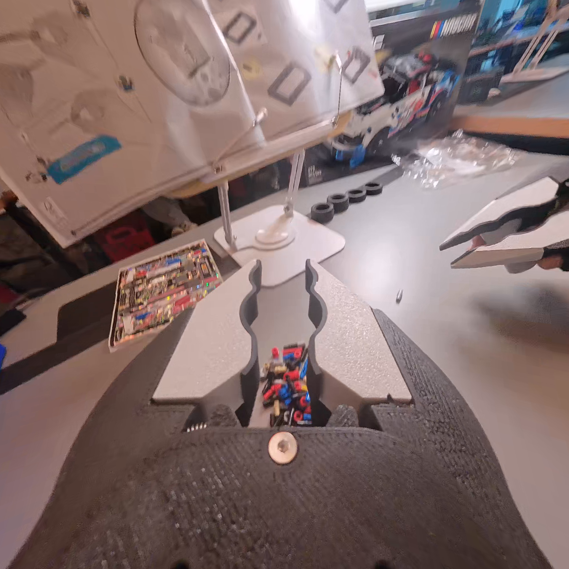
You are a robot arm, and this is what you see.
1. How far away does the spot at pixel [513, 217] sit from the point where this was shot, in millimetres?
Roughly 232mm.
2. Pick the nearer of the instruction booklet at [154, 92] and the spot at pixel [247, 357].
The spot at pixel [247, 357].
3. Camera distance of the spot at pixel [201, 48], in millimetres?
Roughly 228mm.
